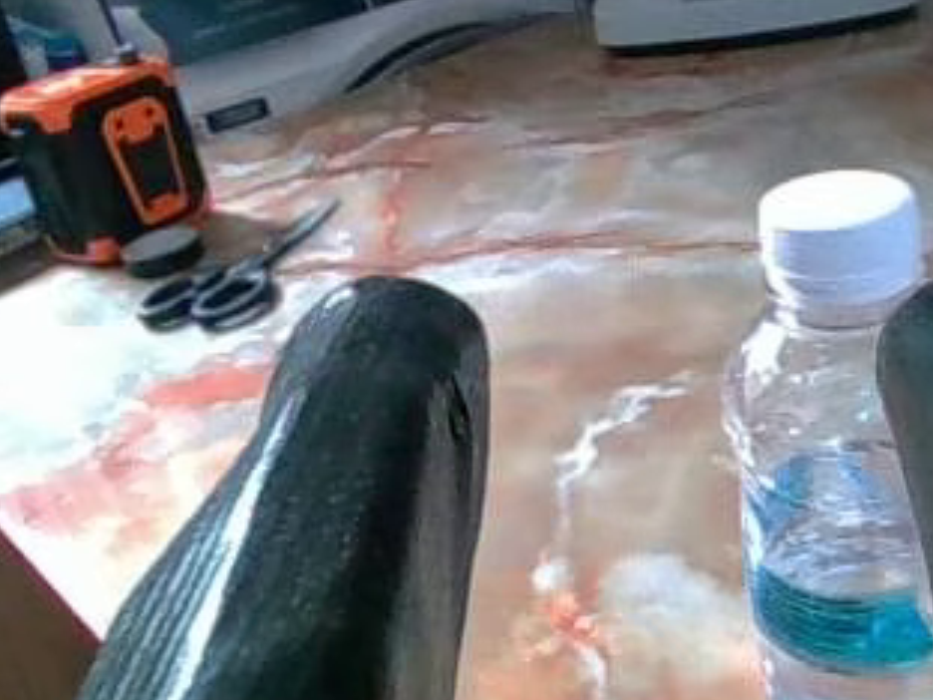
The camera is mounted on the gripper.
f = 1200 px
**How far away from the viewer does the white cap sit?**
21.6 centimetres.

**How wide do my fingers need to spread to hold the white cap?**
2.9 centimetres.

